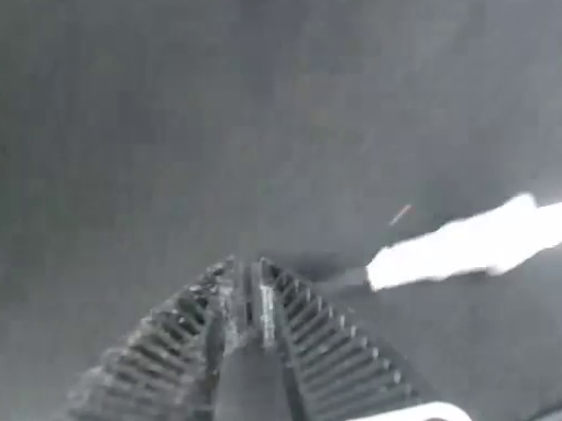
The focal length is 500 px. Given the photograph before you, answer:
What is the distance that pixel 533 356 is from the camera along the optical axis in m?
0.15

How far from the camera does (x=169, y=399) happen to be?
86 millimetres

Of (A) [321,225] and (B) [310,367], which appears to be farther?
(A) [321,225]

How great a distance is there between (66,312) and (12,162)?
0.137ft

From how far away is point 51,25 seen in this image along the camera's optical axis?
0.12 meters

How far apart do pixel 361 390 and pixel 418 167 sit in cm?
7.0

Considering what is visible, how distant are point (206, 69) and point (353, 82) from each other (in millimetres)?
38

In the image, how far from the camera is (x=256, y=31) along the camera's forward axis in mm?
124

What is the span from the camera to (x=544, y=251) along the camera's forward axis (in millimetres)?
147

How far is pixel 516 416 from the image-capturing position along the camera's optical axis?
159mm

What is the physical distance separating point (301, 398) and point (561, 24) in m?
0.12

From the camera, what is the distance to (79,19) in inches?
4.67

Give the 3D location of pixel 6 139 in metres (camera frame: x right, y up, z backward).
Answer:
(-0.067, 0.018, -0.124)

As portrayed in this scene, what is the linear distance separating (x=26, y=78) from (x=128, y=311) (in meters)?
0.06

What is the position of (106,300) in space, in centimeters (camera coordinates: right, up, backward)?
(-4.7, -2.4, -13.6)

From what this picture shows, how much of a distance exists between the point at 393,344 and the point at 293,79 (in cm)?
8.2

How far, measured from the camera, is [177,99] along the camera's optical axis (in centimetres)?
12.5

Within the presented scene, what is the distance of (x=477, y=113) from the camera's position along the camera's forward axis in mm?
135

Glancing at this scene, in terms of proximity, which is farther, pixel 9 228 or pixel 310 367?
pixel 9 228

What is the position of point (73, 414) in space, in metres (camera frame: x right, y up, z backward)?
(-0.034, -0.033, -0.083)
